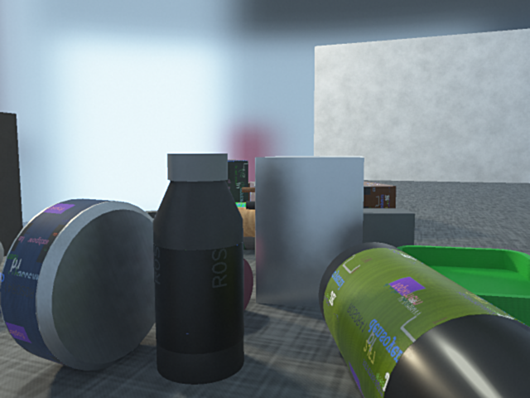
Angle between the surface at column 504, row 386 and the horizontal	33 degrees
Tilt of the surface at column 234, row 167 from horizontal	90 degrees
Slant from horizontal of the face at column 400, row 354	53 degrees
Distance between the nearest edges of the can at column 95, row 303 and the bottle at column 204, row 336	0.5 in
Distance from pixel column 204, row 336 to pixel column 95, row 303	2.2 in
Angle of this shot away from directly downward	84 degrees
